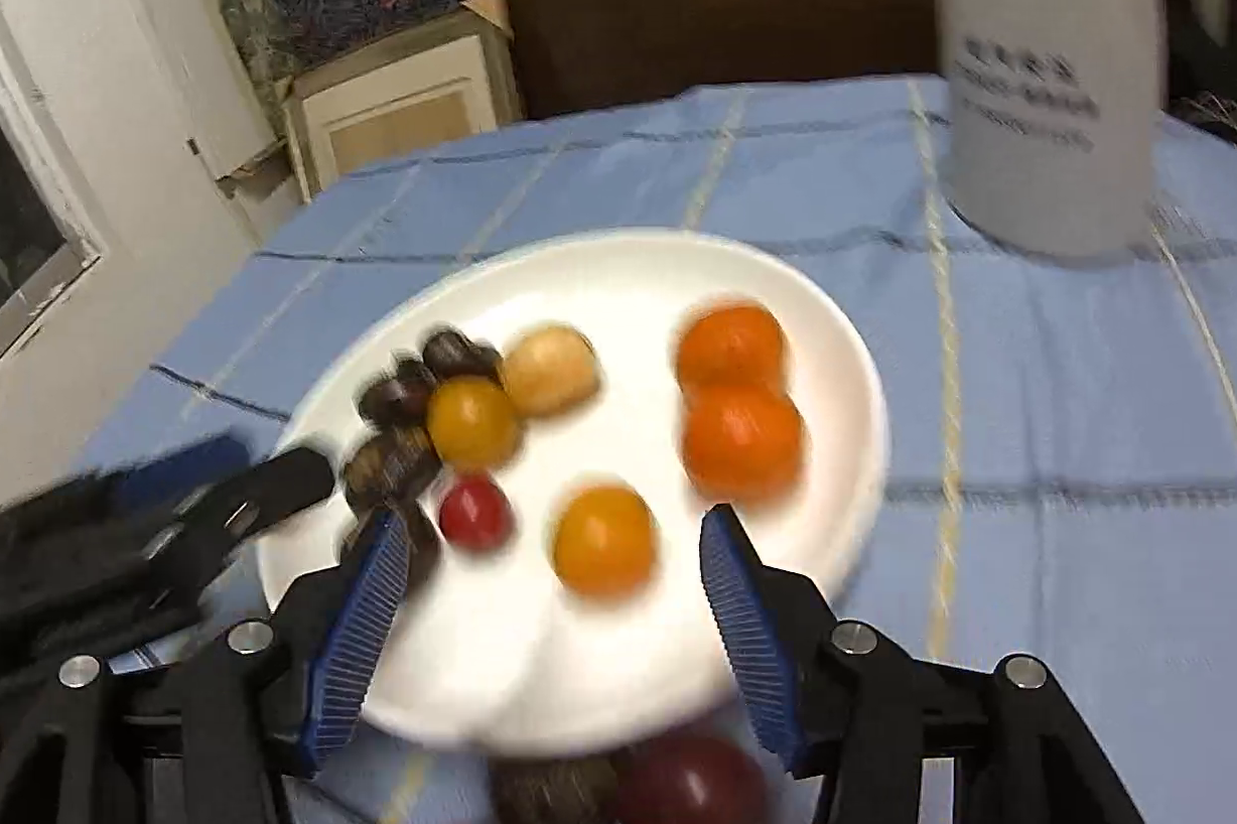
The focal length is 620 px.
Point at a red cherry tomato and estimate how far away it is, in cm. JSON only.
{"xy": [476, 517], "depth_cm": 22.1}
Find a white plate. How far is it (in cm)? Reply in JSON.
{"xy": [499, 662], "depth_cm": 19.6}
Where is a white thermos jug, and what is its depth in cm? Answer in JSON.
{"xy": [1058, 126], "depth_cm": 21.0}
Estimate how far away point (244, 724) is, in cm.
5.7
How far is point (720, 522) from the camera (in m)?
0.110
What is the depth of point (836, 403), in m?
0.215
